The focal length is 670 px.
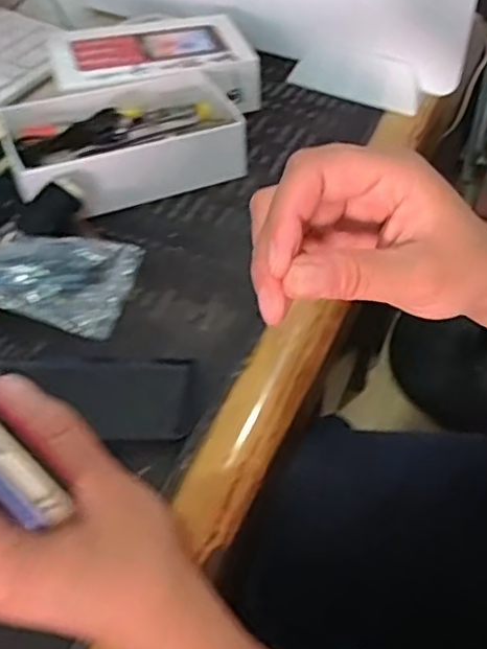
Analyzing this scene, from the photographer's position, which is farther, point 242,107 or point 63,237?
point 242,107

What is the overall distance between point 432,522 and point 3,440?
357 mm

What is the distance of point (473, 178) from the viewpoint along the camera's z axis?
171.0cm

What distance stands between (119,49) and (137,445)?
38.0 centimetres

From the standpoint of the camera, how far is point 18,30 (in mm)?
689

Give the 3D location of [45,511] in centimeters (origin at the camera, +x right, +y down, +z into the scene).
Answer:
(-6.5, 6.1, 24.7)

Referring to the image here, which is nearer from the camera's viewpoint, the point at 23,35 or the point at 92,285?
the point at 92,285

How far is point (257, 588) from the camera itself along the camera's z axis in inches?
19.01

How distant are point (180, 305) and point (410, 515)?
0.756 ft

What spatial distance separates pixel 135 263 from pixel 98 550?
237 millimetres

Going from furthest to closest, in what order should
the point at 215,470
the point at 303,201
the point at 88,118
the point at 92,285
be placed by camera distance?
1. the point at 88,118
2. the point at 92,285
3. the point at 215,470
4. the point at 303,201

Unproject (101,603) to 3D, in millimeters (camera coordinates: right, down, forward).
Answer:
(-51, 103, 275)

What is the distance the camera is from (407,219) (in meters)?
0.27

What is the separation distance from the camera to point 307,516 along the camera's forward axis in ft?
1.62

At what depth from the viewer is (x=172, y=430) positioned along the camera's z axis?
39.5 centimetres

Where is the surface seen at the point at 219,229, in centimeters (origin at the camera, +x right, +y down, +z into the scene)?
(-1.6, -7.5, 52.0)

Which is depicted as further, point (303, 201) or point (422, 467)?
point (422, 467)

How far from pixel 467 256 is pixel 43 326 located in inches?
11.16

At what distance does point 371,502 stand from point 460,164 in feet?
4.54

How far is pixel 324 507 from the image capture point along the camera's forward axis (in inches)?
19.42

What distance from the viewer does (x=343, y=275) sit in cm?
26.2

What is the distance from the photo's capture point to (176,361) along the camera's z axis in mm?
427

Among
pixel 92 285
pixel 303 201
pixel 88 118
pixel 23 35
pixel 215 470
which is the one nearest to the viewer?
pixel 303 201
